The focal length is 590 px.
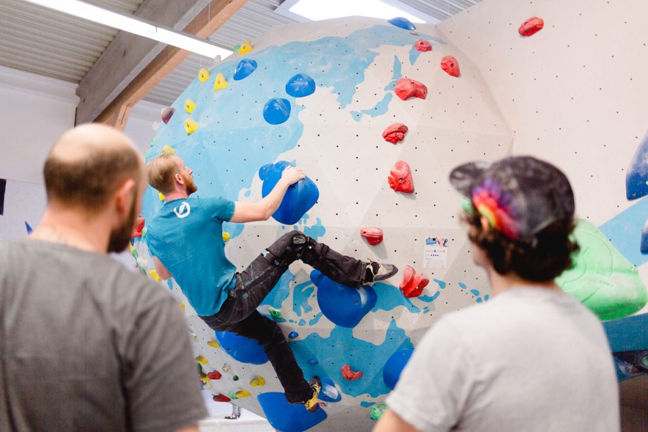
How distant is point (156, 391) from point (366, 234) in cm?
203

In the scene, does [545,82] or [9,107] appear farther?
[9,107]

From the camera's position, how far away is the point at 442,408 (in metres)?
1.17

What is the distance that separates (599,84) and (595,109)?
0.14 m

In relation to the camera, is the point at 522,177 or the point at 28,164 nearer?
the point at 522,177

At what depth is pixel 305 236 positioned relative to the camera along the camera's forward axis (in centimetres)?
312

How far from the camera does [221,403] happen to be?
8789 millimetres

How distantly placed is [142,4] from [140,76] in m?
1.19

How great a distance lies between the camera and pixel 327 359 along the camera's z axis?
3254 mm

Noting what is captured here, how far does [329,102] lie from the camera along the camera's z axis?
3371 millimetres

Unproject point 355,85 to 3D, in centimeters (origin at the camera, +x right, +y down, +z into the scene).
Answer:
(18, -75, 340)

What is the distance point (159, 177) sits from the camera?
3062mm

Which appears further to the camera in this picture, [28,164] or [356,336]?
[28,164]

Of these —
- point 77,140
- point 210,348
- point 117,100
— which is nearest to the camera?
point 77,140

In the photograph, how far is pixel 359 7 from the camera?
5938mm

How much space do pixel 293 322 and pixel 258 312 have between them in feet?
0.68

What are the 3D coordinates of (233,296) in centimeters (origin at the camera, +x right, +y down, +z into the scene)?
(-47, 42, 309)

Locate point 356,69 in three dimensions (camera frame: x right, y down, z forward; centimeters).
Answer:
(19, -86, 347)

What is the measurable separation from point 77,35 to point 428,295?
6267 millimetres

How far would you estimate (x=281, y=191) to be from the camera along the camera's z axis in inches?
120

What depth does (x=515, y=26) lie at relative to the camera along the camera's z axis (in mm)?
3760

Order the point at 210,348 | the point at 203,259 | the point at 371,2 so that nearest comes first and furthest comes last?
the point at 203,259
the point at 210,348
the point at 371,2

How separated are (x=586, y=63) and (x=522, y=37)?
1.72ft
